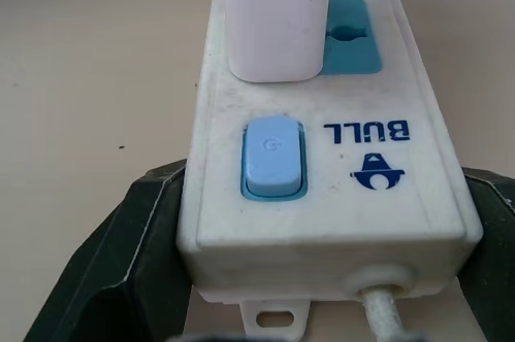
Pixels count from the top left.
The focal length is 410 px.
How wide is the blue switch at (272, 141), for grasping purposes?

1.1 centimetres

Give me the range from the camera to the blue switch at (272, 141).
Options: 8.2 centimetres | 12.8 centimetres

8.2 centimetres

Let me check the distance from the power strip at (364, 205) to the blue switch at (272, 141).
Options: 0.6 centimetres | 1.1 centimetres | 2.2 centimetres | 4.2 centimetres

2.2 centimetres

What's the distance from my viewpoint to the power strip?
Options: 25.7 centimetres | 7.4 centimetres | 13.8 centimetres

7.4 centimetres

